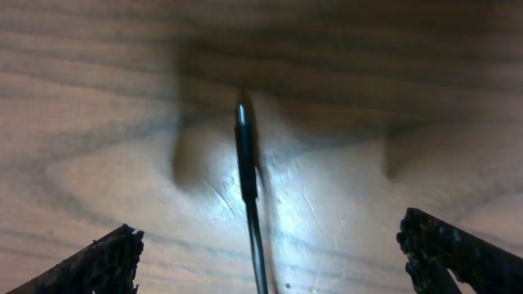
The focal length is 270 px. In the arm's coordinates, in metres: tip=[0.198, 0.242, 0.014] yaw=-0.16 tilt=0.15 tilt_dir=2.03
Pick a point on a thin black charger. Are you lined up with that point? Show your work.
Thin black charger: pixel (248, 180)
Where the gripper would land: (264, 205)
Error right in the picture: about -0.006 m
Error up in the picture: about 0.013 m
Picture right, in the arm's axes = (cos(yaw), sin(yaw)) = (cos(-0.16), sin(-0.16)) = (0.987, -0.159)
Picture up, in the arm's axes = (-sin(yaw), cos(yaw)) = (0.159, 0.987)
Move = error right * picture right + error up * picture up = -0.006 * (0.987, -0.159) + 0.013 * (0.159, 0.987) = (-0.004, 0.014) m
New position = tip + move = (0.198, 0.242) + (-0.004, 0.014) = (0.194, 0.256) m
Distance to move = sqrt((-0.004)^2 + 0.014^2) = 0.015 m
Lined up (within 0.02 m)? 0.015 < 0.02, so yes
